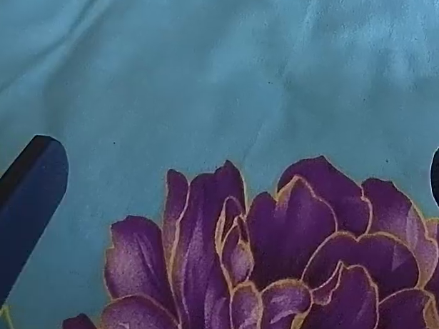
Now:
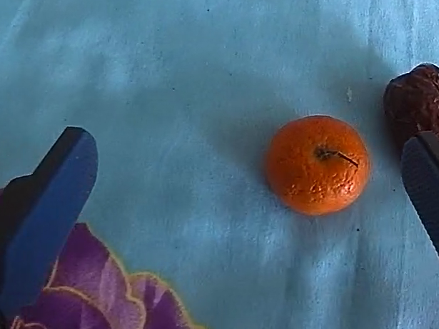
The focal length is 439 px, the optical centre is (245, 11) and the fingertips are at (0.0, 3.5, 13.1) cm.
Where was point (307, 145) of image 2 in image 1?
out of view
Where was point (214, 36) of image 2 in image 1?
out of view
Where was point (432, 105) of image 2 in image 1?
out of view
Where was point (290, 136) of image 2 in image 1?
out of view
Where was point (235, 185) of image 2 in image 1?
out of view
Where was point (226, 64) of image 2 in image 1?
out of view
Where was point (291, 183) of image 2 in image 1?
out of view
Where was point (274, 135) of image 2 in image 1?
out of view
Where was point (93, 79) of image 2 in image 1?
[381, 69]
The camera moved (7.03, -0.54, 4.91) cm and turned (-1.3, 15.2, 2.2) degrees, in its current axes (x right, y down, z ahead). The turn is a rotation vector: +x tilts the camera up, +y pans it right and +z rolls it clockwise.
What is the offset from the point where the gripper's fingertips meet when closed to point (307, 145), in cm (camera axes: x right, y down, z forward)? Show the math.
Match in image 1: out of view, so can't triangulate
Depth ≈ 14.1 cm
Right of the camera ≈ 2.1 cm
Down from the camera ≈ 4.5 cm
From the fingertips = (right, down, depth) − fingertips = (2.1, 4.5, 14.1) − (0.0, 3.5, 13.1) = (2.1, 1.0, 1.0) cm
Between the fingers? maybe
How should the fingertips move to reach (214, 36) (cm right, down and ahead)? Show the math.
Match in image 1: out of view, so can't triangulate
Depth ≈ 18.4 cm
Right of the camera = (x − centre x) × depth / focal length = (214 − 245) × 18.4 / 439 = -1.3 cm
Down from the camera = (y − centre y) × depth / focal length = (36 − 11) × 18.4 / 439 = 1.0 cm
From the fingertips = (right, down, depth) − fingertips = (-1.3, 1.0, 18.4) − (0.0, 3.5, 13.1) = (-1.3, -2.5, 5.3) cm
Between the fingers? no
